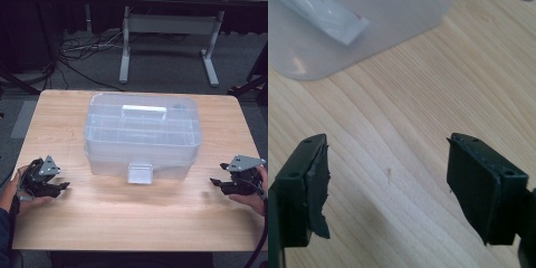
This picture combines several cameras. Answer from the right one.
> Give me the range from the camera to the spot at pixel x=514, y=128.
Roughly 0.206 meters from the viewpoint.
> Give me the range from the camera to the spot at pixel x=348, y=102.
Roughly 0.163 meters from the viewpoint.
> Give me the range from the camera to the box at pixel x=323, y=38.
Roughly 0.178 meters from the viewpoint.
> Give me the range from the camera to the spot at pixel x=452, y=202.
Roughly 0.158 meters from the viewpoint.
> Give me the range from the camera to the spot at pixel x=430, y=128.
Roughly 0.177 meters from the viewpoint.
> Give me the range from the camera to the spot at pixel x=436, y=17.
Roughly 0.237 meters from the viewpoint.
